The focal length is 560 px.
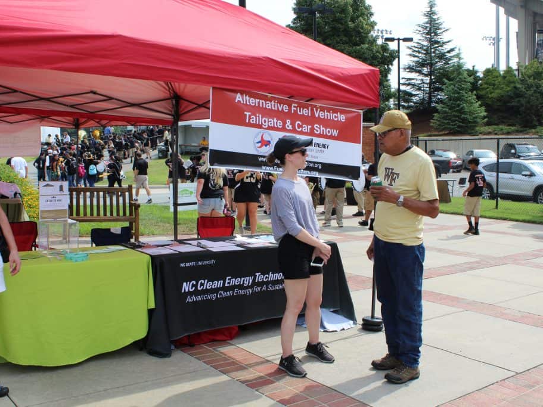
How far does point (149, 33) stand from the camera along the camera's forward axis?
459 cm

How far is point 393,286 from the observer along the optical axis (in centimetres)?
440

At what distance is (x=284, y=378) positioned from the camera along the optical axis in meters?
4.38

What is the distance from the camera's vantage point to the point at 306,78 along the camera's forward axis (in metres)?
5.45

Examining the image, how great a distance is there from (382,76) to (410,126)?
4746 centimetres

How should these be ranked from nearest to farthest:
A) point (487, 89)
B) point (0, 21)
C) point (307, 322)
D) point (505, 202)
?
point (0, 21) → point (307, 322) → point (505, 202) → point (487, 89)

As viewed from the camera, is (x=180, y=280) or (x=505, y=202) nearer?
(x=180, y=280)

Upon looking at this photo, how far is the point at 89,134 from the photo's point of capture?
55.2 meters

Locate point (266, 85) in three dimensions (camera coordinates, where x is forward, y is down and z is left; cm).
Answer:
(517, -109, 4)

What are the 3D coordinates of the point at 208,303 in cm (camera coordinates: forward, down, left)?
(519, 92, 59)

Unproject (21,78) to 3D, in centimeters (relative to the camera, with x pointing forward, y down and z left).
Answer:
(596, -134, 267)

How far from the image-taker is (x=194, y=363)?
15.5 feet

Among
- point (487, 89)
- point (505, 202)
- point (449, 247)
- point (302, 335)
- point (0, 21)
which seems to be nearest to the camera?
point (0, 21)

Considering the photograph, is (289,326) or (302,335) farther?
(302,335)

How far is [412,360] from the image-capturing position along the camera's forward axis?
4.34 meters

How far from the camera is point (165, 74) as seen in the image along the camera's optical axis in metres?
4.58

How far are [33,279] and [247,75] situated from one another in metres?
2.49

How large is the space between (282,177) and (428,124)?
2471 inches

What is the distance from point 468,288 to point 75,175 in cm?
2170

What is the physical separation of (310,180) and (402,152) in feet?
34.6

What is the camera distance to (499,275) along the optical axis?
8.33 meters

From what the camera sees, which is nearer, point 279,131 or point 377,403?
point 377,403

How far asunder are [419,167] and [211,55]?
2011 mm
